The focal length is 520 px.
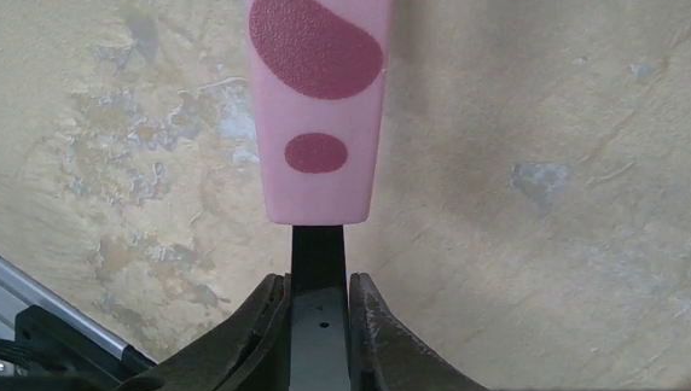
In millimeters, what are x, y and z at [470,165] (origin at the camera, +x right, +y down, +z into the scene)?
(40, -9, 166)

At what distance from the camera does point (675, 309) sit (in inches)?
6.13

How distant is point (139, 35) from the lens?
0.662ft

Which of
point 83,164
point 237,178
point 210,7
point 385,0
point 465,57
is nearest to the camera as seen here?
point 385,0

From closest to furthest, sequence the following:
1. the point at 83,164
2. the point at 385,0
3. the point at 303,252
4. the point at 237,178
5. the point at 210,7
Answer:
1. the point at 385,0
2. the point at 303,252
3. the point at 210,7
4. the point at 237,178
5. the point at 83,164

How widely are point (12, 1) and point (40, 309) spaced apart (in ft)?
0.550

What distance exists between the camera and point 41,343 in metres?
0.291

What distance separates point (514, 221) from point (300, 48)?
0.356ft

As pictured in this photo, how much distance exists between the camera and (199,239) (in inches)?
8.96

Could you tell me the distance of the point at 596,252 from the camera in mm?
160

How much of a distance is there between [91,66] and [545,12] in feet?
0.587

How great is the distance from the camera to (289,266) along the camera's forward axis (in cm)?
21.3

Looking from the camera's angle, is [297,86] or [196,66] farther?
[196,66]

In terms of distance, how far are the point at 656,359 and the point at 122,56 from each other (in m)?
0.223

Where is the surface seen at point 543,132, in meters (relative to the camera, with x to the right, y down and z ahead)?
(0.059, -0.019, 0.154)

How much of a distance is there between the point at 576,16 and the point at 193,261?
0.180 metres

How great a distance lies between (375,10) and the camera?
79 mm

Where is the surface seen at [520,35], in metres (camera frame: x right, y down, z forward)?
(0.050, -0.045, 0.147)

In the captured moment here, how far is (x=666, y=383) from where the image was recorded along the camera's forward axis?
165 mm

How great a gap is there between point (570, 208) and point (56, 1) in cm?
21.4

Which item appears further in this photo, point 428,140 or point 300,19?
point 428,140

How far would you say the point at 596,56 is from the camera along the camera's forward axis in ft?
0.462

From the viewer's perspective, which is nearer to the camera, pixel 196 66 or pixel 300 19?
pixel 300 19
